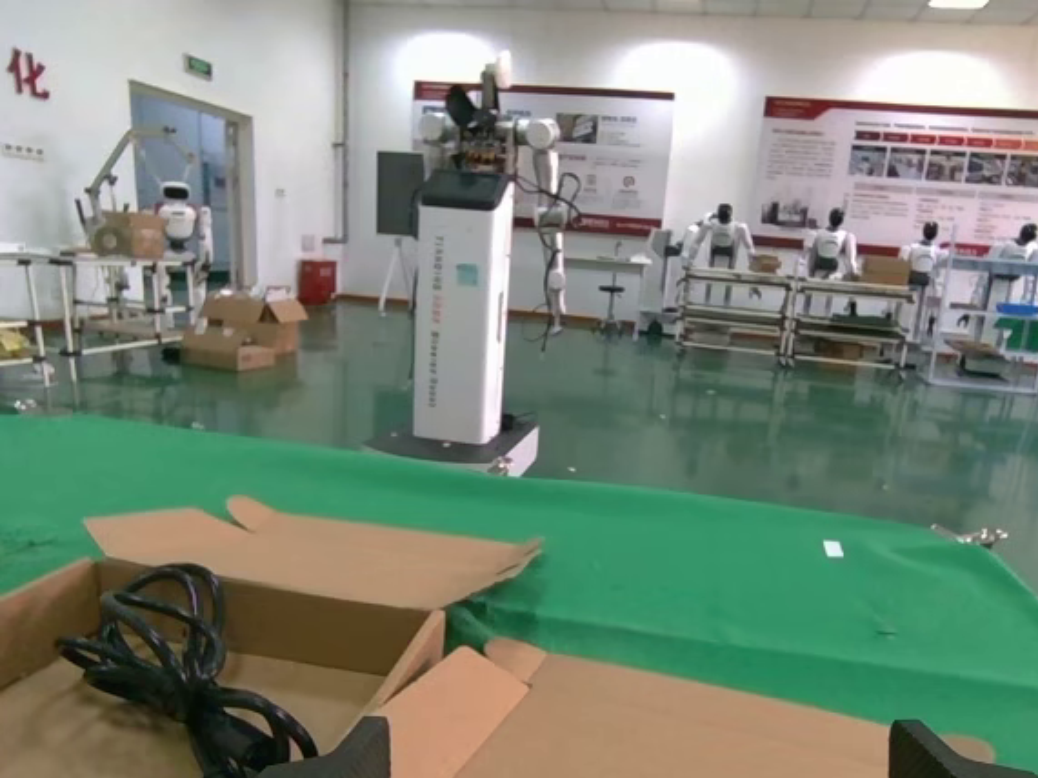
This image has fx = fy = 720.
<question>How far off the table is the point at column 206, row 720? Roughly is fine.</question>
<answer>0.03 m</answer>
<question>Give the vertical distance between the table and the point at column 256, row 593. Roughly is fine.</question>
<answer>0.04 m</answer>
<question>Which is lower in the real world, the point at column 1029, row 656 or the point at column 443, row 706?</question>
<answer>the point at column 1029, row 656</answer>
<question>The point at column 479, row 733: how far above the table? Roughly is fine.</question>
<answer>0.02 m</answer>
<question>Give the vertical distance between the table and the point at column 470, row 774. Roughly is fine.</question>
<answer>0.02 m</answer>
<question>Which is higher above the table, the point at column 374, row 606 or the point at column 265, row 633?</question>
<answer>the point at column 374, row 606</answer>
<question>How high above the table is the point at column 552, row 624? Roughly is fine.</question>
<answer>0.00 m</answer>
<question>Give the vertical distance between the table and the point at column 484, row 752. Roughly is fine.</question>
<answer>0.02 m</answer>
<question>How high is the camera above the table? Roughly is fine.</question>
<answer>0.28 m</answer>
